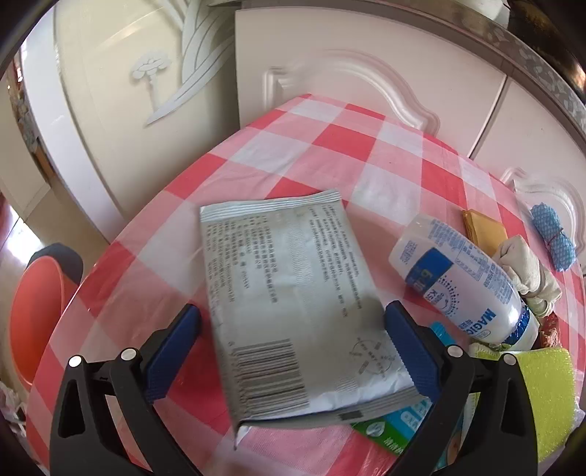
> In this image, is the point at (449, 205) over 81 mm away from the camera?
Yes.
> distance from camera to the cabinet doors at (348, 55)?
About 216 mm.
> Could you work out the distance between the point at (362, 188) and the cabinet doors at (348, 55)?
About 210 mm.
